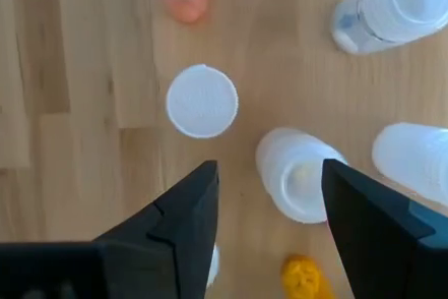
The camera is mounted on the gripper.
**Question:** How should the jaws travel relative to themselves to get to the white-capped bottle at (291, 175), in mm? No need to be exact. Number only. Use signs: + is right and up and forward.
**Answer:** (+9, -14, +21)

